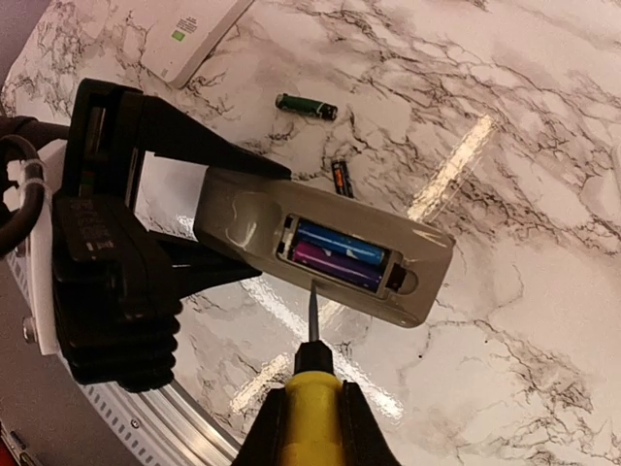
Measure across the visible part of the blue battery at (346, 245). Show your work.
Physical size ≈ 4.1 cm
Endpoints: (298, 229), (383, 258)
Apparent size = √((383 − 298)² + (258 − 229)²) = 90 px
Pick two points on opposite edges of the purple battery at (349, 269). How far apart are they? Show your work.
Physical size ≈ 4.2 cm
Endpoints: (294, 249), (380, 281)
Apparent size = √((380 − 294)² + (281 − 249)²) = 92 px
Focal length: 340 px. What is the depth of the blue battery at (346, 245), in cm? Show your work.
Distance from the camera = focal length × physical size / apparent size = 340 × 4.1 / 90 = 15.5 cm
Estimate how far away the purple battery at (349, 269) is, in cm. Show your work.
Distance from the camera = focal length × physical size / apparent size = 340 × 4.2 / 92 = 15.5 cm
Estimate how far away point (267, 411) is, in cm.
7.7
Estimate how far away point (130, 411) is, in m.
0.27
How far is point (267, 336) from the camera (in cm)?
22.9
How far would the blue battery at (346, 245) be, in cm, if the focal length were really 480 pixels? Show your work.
Distance from the camera = focal length × physical size / apparent size = 480 × 4.1 / 90 = 21.9 cm
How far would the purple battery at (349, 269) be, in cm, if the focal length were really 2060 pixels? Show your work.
Distance from the camera = focal length × physical size / apparent size = 2060 × 4.2 / 92 = 94.0 cm
